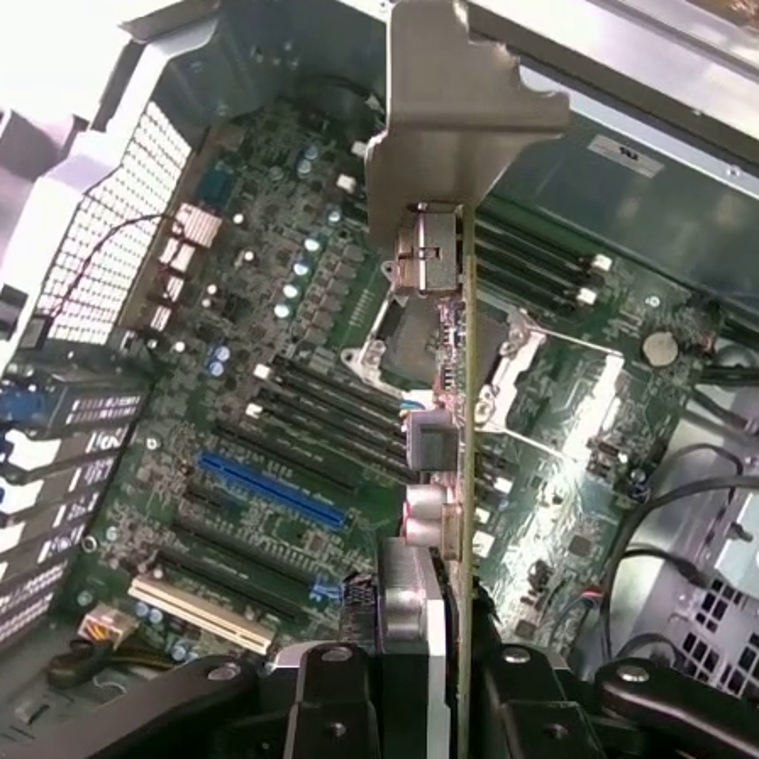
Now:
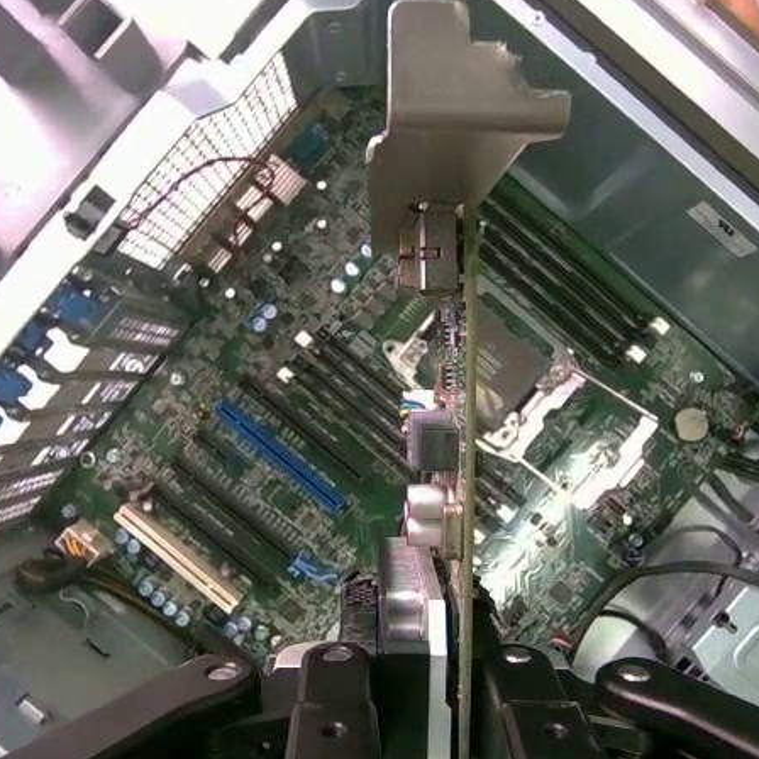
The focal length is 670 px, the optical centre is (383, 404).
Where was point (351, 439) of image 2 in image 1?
[335, 455]
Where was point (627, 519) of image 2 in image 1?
[623, 457]
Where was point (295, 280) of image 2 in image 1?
[240, 316]
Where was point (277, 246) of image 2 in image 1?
[212, 289]
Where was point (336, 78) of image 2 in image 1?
[218, 113]
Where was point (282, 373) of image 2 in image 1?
[250, 410]
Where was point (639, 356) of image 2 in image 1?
[590, 297]
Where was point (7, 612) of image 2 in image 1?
[45, 713]
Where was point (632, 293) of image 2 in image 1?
[568, 238]
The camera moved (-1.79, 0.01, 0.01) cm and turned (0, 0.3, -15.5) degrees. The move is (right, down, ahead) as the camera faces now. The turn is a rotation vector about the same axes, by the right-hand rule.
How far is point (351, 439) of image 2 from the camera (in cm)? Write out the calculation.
Same point in image 1: (335, 455)
Lens distortion: small
Corrected for the turn = (335, 455) rotated by (0, -0.3, 15.5) degrees = (320, 440)
Parallax in x = 320 − 351 = -31 px
Pixels from centre = 320 − 383 = -63 px
Depth = (focal length × move right − pixels from centre × move ahead) ÷ parallax = (670 × (-1.79) − (-63) × 0.01) ÷ (-31) = (-1199.3 − (-0.63)) ÷ (-31) = -1198.67 ÷ (-31) = 38.7 cm
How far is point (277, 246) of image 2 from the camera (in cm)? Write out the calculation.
Same point in image 1: (212, 289)
Lens distortion: small
Corrected for the turn = (212, 289) rotated by (0, -0.3, 15.5) degrees = (245, 247)
Parallax in x = 245 − 277 = -32 px
Pixels from centre = 245 − 383 = -138 px
Depth = (focal length × move right − pixels from centre × move ahead) ÷ parallax = (670 × (-1.79) − (-138) × 0.01) ÷ (-32) = (-1199.3 − (-1.38)) ÷ (-32) = -1197.92 ÷ (-32) = 37.4 cm
